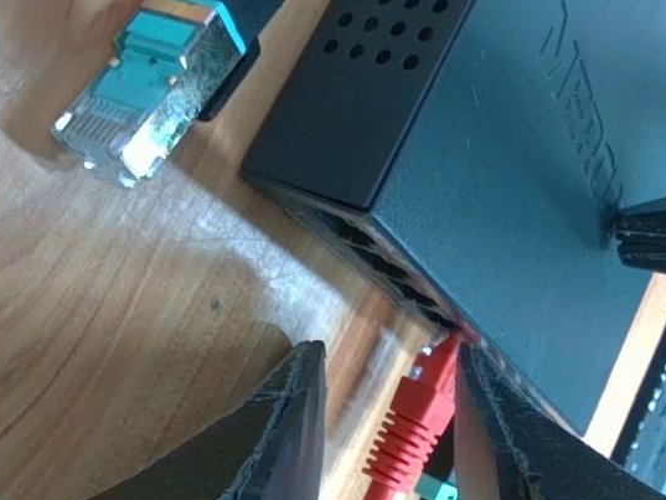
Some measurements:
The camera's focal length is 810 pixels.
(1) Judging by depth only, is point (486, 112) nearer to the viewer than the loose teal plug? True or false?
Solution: false
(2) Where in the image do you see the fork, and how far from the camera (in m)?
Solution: not in frame
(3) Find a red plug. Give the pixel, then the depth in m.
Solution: (421, 412), 0.162 m
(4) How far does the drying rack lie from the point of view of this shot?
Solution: not in this picture
